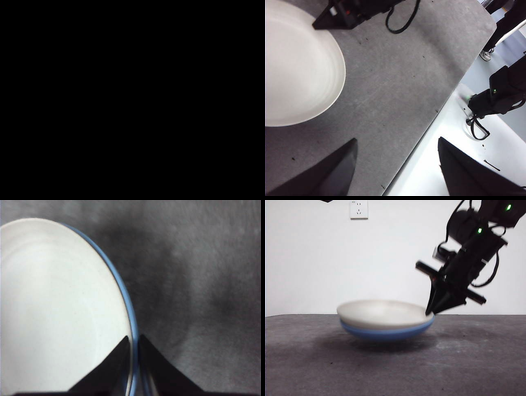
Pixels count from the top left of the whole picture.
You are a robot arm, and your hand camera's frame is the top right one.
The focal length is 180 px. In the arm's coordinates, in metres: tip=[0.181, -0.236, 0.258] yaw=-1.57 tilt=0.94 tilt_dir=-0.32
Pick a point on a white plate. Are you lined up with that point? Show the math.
White plate: pixel (298, 65)
Going straight down, the gripper lands at: (343, 180)
Error right in the image ~ -0.107 m
Error up in the image ~ 0.168 m
Image right, in the arm's axes = (cos(yaw), sin(yaw)) = (cos(-1.57), sin(-1.57)) = (0.001, -1.000)
Image up, in the arm's axes = (-sin(yaw), cos(yaw)) = (1.000, 0.001)
Move = error right * image right + error up * image up = -0.107 * (0.001, -1.000) + 0.168 * (1.000, 0.001) = (0.168, 0.107) m
Goal = tip + move = (0.181, -0.236) + (0.168, 0.107) = (0.349, -0.129) m
Length of the move = sqrt(0.168**2 + 0.107**2) = 0.199 m
Lined up (within 0.02 m)? 0.199 >= 0.02, so no
